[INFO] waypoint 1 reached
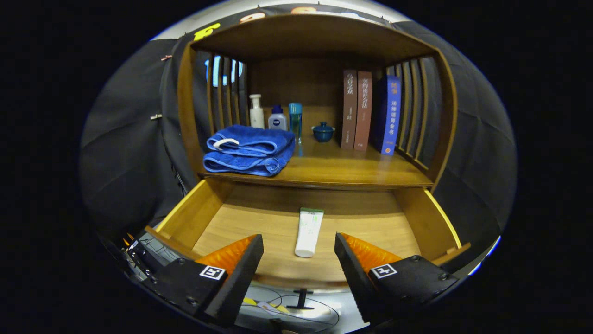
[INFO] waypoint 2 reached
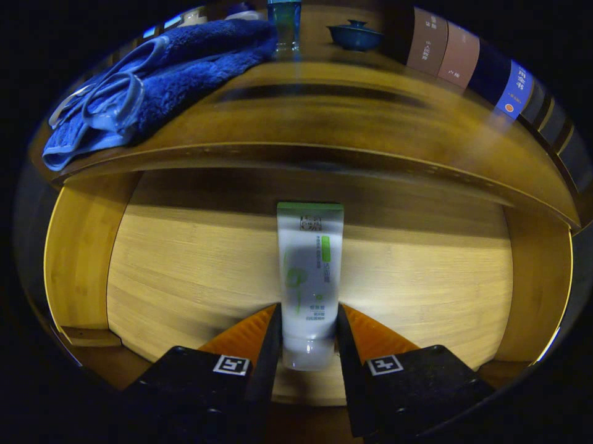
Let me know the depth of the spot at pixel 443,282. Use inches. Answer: 5.8 inches
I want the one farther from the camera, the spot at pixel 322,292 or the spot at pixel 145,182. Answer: the spot at pixel 145,182
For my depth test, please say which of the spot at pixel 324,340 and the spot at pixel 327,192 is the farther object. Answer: the spot at pixel 327,192
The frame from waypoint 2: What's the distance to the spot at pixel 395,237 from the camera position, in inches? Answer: 6.6 inches
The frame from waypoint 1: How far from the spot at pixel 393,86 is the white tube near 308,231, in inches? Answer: 18.5 inches
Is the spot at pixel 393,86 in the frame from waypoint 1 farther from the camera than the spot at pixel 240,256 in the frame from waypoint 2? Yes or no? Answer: yes
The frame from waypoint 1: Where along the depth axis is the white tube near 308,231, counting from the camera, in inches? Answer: 11.4 inches
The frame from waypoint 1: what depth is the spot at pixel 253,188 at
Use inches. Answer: 17.0 inches
